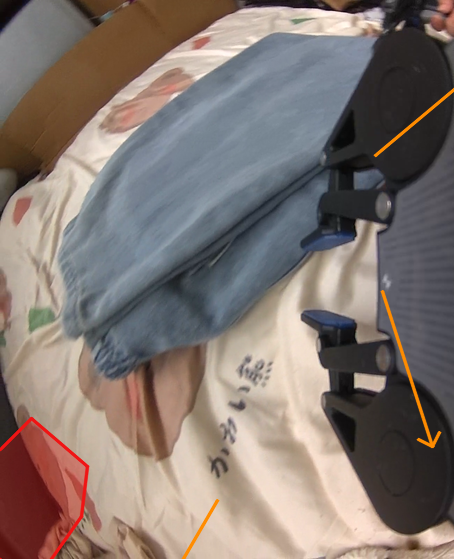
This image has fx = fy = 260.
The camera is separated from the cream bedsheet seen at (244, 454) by 156 mm.
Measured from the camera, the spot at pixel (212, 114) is 228 mm away.
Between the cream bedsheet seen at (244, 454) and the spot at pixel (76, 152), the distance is 580 mm.
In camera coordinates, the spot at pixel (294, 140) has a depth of 202 mm.
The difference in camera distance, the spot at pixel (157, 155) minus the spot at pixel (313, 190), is 56 mm.
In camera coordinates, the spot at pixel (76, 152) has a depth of 402 mm.
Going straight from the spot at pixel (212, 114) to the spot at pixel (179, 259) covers 171 mm.
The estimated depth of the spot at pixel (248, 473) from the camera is 151 mm.
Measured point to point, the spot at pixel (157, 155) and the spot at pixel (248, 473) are 298 mm apart.
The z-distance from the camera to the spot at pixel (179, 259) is 166 mm.
